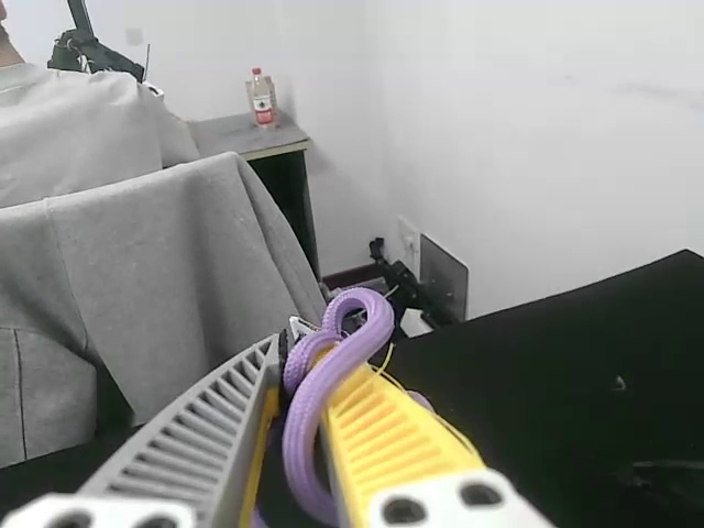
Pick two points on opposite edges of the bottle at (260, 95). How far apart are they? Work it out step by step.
Physical size: about 21.9 cm
Edge pixels: (256, 68), (266, 126)
Apparent size = sqrt((266 - 256)^2 + (126 - 68)^2) = 59 px
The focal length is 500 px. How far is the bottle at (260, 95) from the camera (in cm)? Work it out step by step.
Distance = focal length * physical size / apparent size = 500 * 21.9 / 59 = 185.6 cm
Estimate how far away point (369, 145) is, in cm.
201.9
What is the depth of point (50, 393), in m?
0.674
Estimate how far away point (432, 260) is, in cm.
177.0
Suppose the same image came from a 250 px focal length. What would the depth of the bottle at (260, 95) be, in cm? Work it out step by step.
Distance = focal length * physical size / apparent size = 250 * 21.9 / 59 = 92.8 cm
